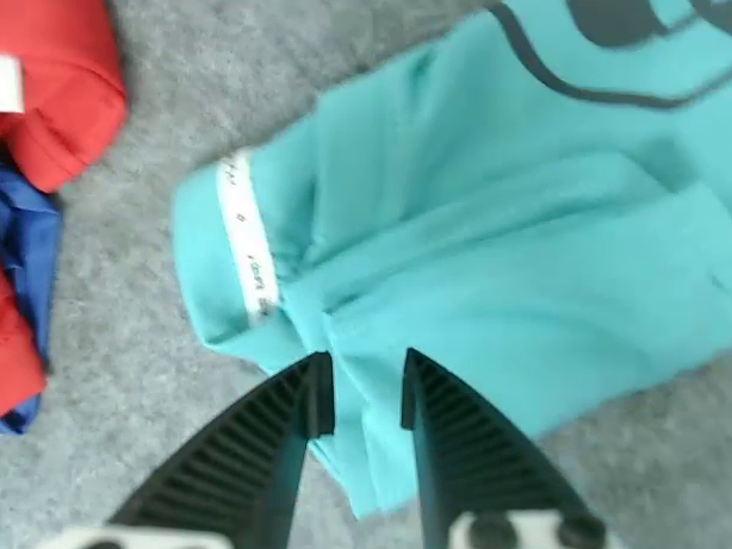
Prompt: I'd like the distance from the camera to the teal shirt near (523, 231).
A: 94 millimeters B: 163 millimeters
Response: B

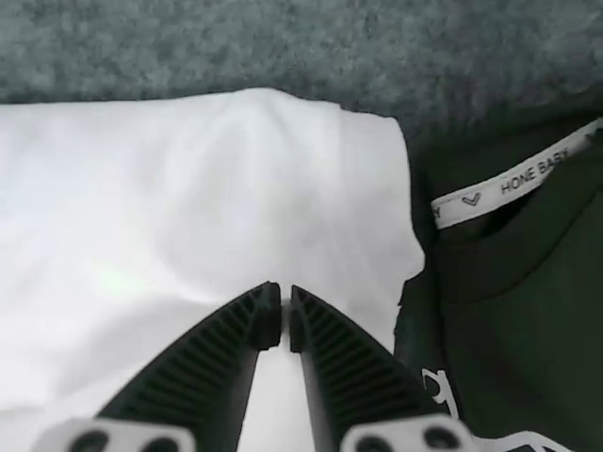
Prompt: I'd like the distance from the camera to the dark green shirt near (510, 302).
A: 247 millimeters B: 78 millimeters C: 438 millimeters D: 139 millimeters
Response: D

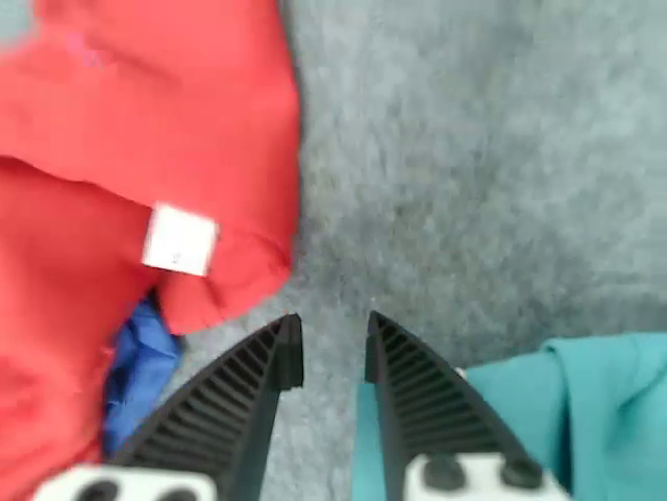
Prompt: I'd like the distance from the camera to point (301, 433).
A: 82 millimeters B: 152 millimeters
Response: B

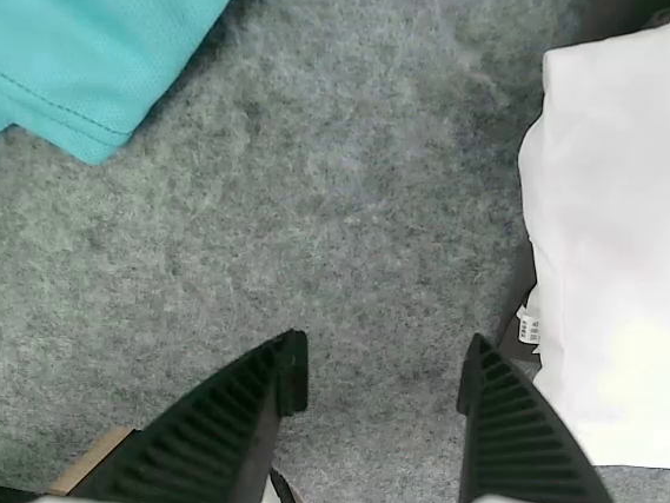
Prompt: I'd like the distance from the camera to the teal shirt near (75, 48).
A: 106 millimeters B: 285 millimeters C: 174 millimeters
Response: C

